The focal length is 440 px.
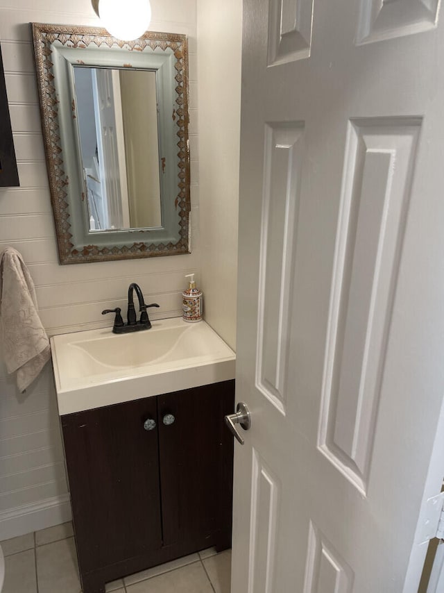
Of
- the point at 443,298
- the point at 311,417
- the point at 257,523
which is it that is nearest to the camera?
the point at 443,298

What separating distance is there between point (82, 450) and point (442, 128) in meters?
1.36

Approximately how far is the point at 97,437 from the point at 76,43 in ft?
4.21

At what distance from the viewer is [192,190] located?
5.77 ft

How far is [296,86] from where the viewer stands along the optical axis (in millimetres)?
723

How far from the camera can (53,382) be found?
1.76 m

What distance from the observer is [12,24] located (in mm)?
1390

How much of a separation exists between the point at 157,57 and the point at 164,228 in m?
0.60

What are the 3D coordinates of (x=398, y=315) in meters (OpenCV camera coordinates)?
(0.24, 0.03, 0.59)

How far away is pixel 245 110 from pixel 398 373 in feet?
1.96

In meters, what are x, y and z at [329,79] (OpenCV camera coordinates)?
(0.16, -0.32, 0.65)

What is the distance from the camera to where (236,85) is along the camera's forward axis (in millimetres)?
1336

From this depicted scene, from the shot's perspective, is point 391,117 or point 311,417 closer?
point 391,117

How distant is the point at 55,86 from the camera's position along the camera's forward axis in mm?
1456

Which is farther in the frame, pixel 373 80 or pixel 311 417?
pixel 311 417

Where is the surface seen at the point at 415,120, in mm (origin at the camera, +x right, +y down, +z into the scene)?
(231, -210, 530)

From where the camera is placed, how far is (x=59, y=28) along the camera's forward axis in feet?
4.63

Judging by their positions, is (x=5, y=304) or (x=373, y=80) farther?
(x=5, y=304)

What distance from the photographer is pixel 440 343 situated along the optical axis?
0.54 meters

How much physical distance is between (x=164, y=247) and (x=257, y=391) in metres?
0.91

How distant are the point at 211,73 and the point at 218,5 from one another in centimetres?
20

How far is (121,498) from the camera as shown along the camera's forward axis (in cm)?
156

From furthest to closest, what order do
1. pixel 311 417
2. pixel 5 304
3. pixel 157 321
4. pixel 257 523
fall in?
pixel 157 321
pixel 5 304
pixel 257 523
pixel 311 417
